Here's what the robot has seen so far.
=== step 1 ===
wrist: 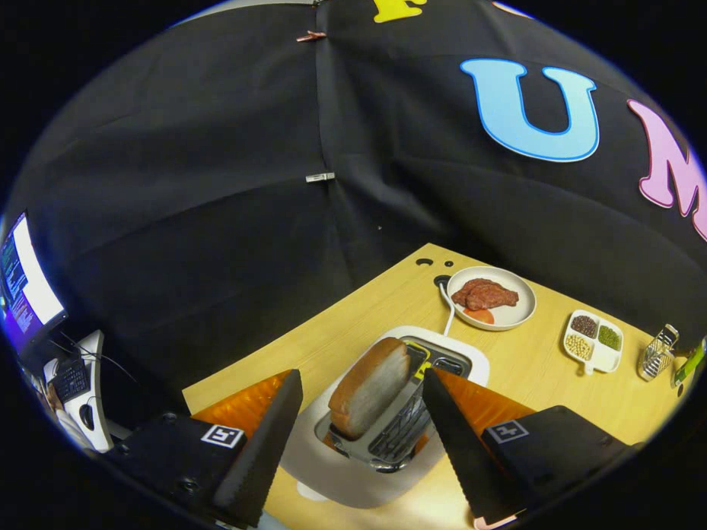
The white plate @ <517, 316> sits 43.7 cm from the camera.
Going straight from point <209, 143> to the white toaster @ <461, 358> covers 75.6 cm.
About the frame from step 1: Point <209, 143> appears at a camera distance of 51.4 cm.
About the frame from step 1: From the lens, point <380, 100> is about 59.8 cm away.
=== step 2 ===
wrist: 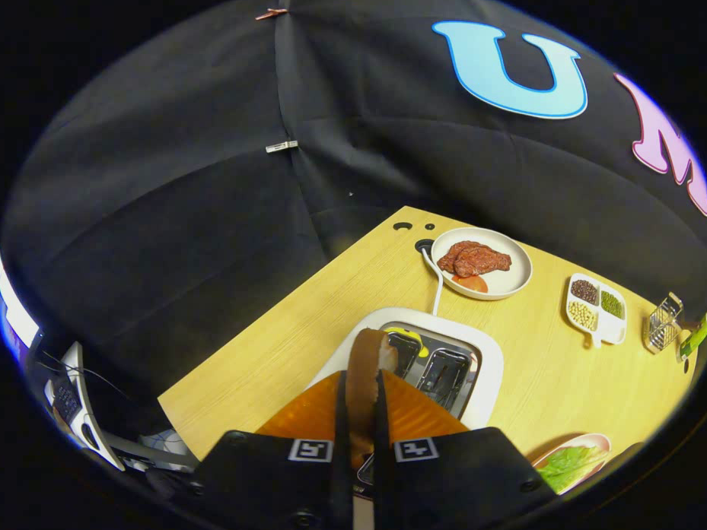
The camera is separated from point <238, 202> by 64.4 cm.
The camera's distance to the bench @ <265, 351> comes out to 36.2 cm.
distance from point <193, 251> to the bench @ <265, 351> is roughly 43.2 cm
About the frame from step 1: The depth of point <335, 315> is 52.4 cm.
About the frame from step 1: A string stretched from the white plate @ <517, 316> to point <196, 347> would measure 93.2 cm.
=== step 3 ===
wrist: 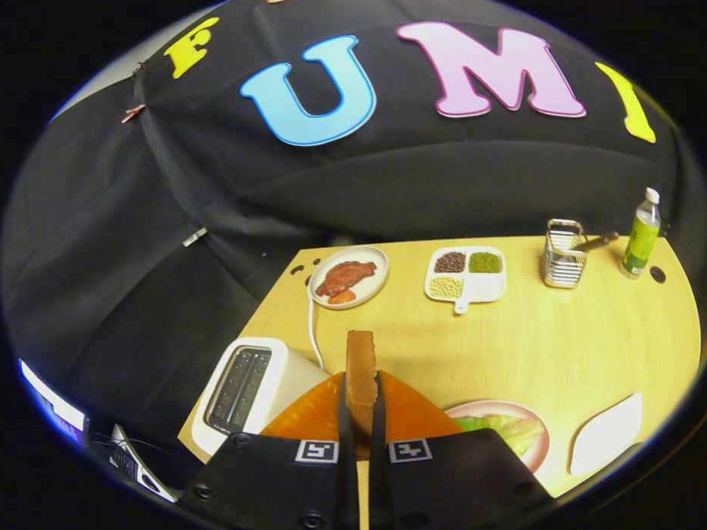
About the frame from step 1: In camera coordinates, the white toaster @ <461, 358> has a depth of 21.0 cm.
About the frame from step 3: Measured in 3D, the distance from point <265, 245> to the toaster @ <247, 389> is 75.5 cm.
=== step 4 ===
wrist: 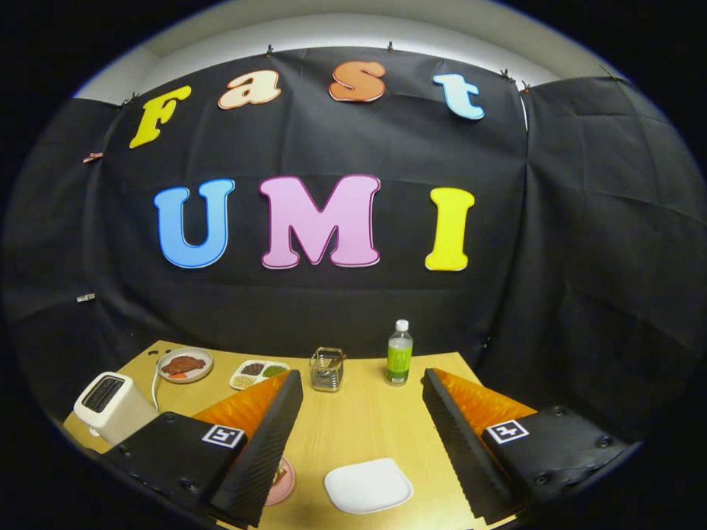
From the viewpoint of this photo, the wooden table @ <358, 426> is 45.0 cm away.
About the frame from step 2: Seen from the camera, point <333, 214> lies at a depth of 86.4 cm.
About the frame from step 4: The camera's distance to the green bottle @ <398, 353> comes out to 58.2 cm.
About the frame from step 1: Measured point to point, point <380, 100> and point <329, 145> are 24.1 cm apart.
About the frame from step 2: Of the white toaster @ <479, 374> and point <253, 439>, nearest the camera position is point <253, 439>.
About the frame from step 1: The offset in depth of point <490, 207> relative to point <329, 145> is -16.1 cm.
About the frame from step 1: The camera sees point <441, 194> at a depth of 67.1 cm.
